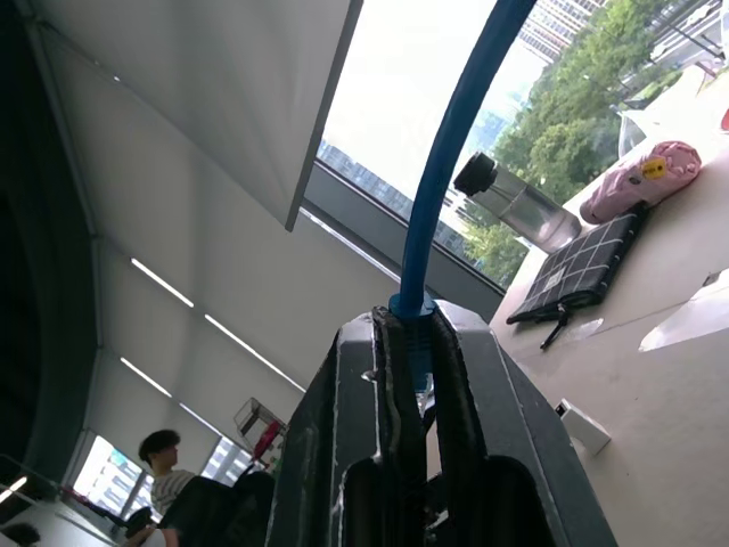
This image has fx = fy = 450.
Prompt: What is the depth value of pixel (617, 196)? Give it in millimeters. A rough figure will do.
Response: 497 mm.

Prompt: Is it pixel (629, 120) or pixel (497, 416) that's farther from the camera?
Response: I think pixel (629, 120).

Prompt: Say which is nearer to the lens: pixel (697, 521) or pixel (344, 414).
Response: That's pixel (344, 414).

Prompt: Compare the depth of pixel (494, 63) and pixel (340, 38); which is closer to the camera?
Response: The closer one is pixel (494, 63).

